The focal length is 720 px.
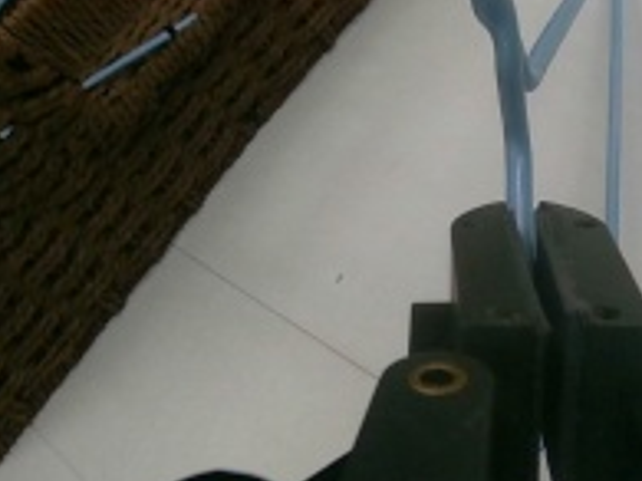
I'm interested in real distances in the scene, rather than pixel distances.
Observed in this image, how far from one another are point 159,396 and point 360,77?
15.9cm

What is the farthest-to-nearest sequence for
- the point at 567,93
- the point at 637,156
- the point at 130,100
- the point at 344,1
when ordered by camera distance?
1. the point at 344,1
2. the point at 130,100
3. the point at 567,93
4. the point at 637,156

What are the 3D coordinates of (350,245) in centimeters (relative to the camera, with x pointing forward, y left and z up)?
(28.4, -1.3, -0.2)

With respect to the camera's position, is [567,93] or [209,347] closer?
[567,93]

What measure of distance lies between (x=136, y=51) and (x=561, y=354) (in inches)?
9.69

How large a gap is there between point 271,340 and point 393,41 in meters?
0.146

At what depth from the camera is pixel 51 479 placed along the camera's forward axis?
30.3 cm

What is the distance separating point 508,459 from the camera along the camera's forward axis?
0.078 metres

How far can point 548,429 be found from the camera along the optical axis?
0.081 meters

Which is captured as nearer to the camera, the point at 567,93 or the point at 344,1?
the point at 567,93

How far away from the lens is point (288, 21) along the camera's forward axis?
0.325m

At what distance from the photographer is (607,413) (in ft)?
0.243

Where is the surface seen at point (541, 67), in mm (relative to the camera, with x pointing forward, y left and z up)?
(271, -87, 68)

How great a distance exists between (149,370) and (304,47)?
0.512ft

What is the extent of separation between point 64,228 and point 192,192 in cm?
5.4

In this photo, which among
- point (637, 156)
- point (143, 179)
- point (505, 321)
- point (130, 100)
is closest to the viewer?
point (505, 321)

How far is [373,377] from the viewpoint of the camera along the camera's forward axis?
25.2 cm

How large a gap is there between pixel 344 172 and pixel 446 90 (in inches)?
2.18

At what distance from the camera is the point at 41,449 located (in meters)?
0.313

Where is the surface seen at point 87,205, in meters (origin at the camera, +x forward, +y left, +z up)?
(0.304, 0.090, 0.014)

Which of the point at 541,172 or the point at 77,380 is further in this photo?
the point at 77,380

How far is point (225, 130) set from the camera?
32.8 centimetres

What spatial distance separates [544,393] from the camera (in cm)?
8.1
